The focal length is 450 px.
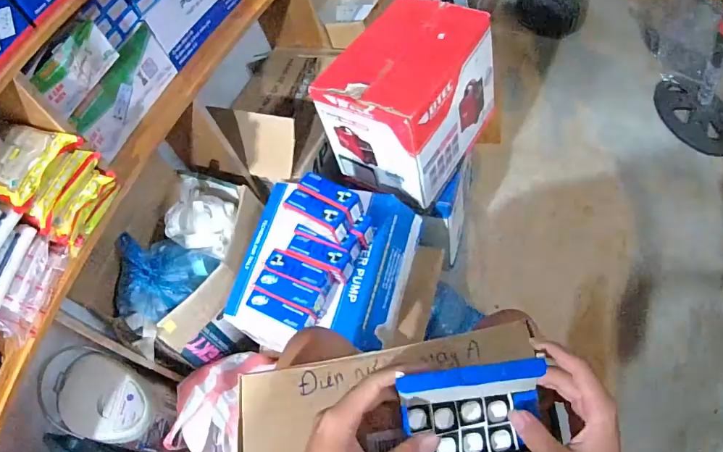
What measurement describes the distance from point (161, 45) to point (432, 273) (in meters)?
0.747

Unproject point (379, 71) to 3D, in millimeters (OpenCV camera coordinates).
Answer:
(41, -294, 817)

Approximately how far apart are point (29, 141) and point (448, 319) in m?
0.900

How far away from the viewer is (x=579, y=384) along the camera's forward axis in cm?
29.4

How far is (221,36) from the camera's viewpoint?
0.884m

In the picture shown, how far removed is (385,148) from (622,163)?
0.956 m

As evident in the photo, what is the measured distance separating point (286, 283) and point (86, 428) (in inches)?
21.21

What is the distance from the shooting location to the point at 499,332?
40.9 cm

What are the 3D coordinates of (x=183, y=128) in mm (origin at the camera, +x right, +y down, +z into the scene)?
(-418, -241, 992)

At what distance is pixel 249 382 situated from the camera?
41.9 centimetres

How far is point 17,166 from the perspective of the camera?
0.518m

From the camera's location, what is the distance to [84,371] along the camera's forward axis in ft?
2.540

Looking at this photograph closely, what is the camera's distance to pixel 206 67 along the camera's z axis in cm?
83.7

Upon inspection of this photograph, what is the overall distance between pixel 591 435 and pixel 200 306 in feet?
2.450

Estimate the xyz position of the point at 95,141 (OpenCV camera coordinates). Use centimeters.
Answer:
(-46.4, -16.3, 68.2)

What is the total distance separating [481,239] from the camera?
4.007ft

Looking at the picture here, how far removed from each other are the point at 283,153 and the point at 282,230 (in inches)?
7.71

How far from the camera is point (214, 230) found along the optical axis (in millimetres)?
900
